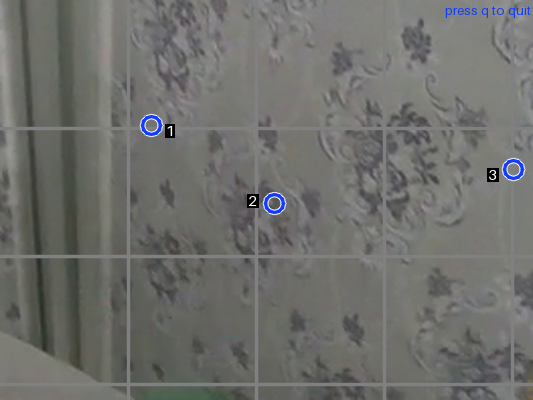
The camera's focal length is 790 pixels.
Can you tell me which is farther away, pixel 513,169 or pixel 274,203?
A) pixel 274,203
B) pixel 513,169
A
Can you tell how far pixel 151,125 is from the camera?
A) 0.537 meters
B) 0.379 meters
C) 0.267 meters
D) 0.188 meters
B
